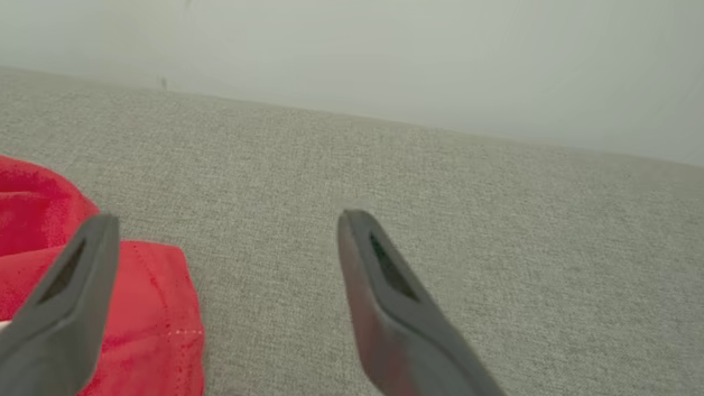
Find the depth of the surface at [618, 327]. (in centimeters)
Around 24.2 cm.
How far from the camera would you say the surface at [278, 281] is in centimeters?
Estimated at 22.3 cm.
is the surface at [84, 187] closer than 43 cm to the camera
Yes.
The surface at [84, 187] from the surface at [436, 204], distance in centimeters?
17.3 cm
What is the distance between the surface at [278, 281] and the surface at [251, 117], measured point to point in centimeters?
That's roughly 14.1 cm.
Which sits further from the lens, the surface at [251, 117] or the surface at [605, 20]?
Probably the surface at [605, 20].
